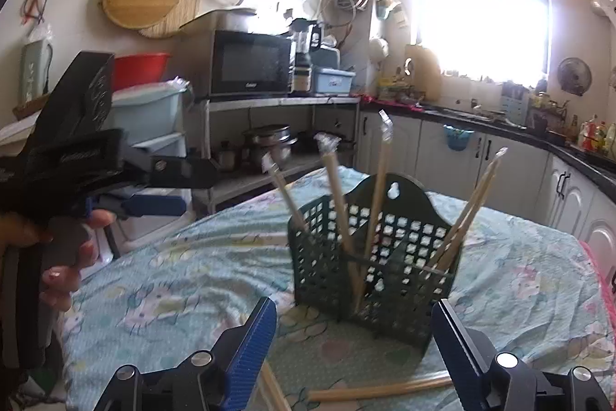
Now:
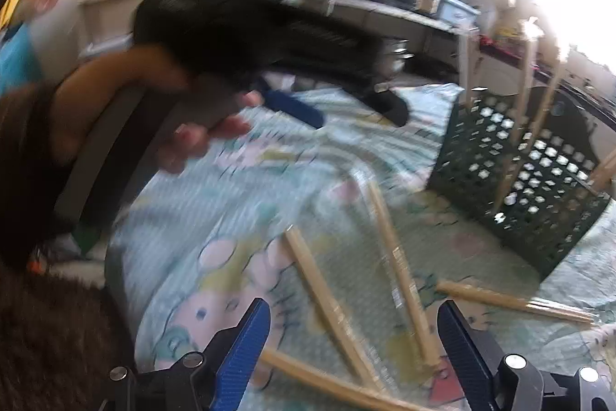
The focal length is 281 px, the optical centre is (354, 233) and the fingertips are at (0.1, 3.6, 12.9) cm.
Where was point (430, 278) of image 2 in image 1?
[302, 392]
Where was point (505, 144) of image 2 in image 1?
[342, 252]
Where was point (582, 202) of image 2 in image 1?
[429, 283]
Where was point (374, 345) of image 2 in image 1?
out of view
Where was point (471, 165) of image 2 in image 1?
[324, 276]
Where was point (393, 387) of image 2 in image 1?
out of view
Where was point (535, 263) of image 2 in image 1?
[411, 342]
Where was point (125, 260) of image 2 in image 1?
out of view
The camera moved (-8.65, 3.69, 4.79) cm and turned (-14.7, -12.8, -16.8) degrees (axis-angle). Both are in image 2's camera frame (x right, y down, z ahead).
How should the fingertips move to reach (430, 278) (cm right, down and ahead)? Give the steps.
Same point in image 1: (302, 392)
Lens distortion: too large to triangulate
Estimated depth: about 22.0 cm
Right of the camera: about 6.2 cm
Down from the camera: about 3.6 cm
Offset = (right, down, depth) - fingertips = (6.2, 3.6, 22.0) - (0.1, 3.6, 12.9) = (6.1, 0.0, 9.1) cm
Between the fingers? no
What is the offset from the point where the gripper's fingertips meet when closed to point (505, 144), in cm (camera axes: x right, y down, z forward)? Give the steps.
Same point in image 1: (342, 252)
Lens distortion: too large to triangulate
Estimated depth: about 22.3 cm
Right of the camera: about 14.0 cm
Down from the camera: about -8.2 cm
Offset = (right, down, depth) - fingertips = (14.0, -8.2, 22.3) - (0.1, 3.6, 12.9) = (13.9, -11.8, 9.4) cm
Between the fingers? no
